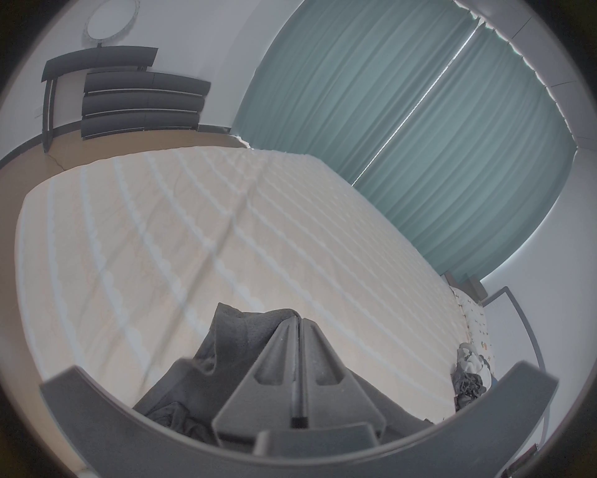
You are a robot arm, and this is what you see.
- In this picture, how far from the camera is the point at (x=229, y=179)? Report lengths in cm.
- About 39.1 cm.
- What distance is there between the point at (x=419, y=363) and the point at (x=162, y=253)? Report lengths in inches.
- About 24.4 in.
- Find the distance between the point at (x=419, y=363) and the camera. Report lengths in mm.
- About 299 mm.
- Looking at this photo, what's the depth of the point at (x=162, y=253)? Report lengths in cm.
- About 19.0 cm.
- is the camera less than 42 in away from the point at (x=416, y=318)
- Yes.
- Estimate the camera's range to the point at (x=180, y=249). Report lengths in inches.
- About 8.3 in.
